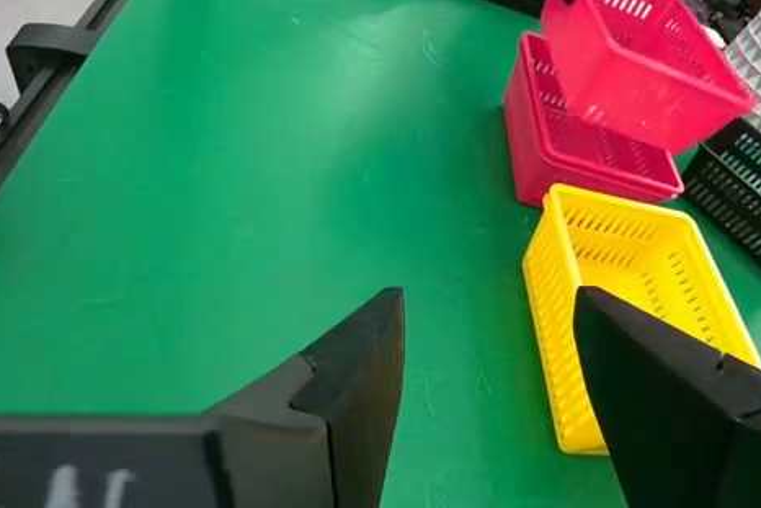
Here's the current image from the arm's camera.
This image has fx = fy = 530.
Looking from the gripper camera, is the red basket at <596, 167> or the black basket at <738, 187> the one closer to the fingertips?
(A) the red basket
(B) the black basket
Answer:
(A)
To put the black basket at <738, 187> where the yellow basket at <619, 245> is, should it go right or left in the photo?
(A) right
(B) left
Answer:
(B)
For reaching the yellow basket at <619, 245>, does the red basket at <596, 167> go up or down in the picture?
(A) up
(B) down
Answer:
(B)
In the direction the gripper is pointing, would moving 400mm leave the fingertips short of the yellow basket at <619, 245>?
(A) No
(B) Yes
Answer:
(A)
